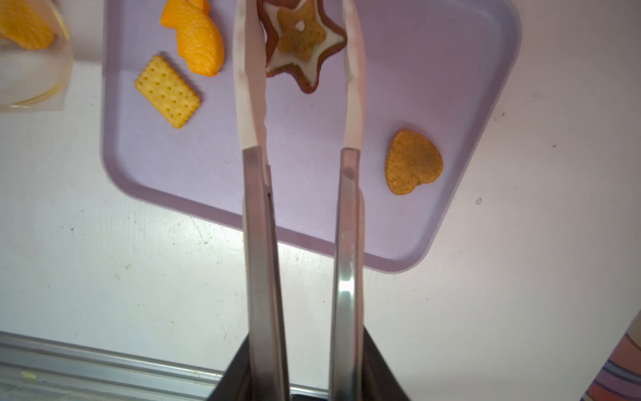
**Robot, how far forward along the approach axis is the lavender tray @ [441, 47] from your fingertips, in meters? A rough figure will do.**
0.16 meters from the fingertips.

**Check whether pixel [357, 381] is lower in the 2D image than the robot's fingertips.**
Yes.

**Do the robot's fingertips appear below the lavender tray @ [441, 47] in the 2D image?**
Yes.

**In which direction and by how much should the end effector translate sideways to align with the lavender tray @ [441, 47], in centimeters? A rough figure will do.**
11 centimeters right or so.

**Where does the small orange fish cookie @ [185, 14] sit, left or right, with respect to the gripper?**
Hmm, left.

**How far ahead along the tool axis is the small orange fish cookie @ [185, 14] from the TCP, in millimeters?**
Looks like 148 millimeters.

